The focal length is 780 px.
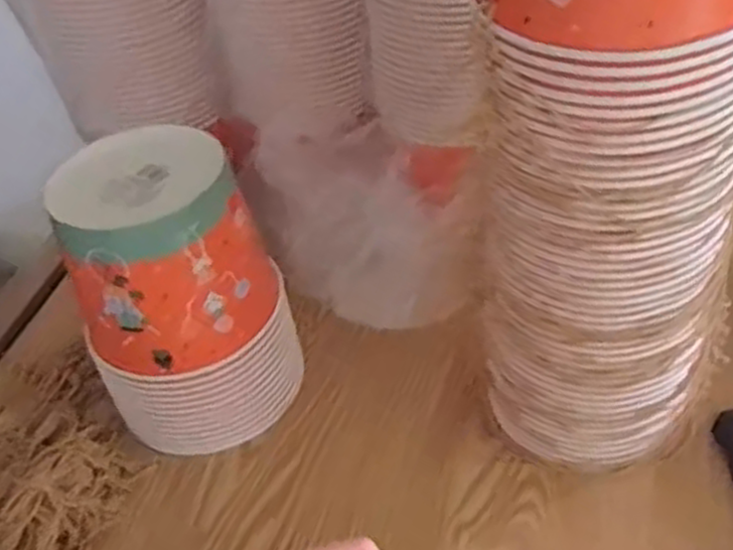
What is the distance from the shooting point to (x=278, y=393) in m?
0.690

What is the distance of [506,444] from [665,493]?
0.406 feet

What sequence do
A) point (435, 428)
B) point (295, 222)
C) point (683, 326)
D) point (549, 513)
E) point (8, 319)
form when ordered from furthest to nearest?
point (8, 319)
point (295, 222)
point (435, 428)
point (549, 513)
point (683, 326)

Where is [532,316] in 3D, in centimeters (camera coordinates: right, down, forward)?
(11.1, 2.8, 51.7)

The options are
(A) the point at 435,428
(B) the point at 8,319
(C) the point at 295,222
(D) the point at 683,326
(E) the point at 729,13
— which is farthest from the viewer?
(B) the point at 8,319

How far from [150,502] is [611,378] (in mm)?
374

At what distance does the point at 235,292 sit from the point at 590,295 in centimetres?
26.1

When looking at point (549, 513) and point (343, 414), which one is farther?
point (343, 414)

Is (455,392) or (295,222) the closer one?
(455,392)

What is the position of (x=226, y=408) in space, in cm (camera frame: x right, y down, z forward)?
(-12.1, 11.5, 67.6)

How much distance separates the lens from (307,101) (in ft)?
2.455

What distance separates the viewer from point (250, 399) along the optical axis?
0.683m

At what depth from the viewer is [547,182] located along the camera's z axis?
44.5cm

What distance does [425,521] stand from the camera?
0.591m

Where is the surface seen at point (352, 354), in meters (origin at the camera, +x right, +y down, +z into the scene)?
(-0.012, 0.073, 0.723)

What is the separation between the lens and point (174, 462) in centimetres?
65.7

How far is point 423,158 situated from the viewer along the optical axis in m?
0.733

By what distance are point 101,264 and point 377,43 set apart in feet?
1.087

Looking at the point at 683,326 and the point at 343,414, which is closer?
the point at 683,326

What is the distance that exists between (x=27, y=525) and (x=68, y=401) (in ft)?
0.456

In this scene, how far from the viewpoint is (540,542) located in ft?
1.837

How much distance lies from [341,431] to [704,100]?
15.63 inches

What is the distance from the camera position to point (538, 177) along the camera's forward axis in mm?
447
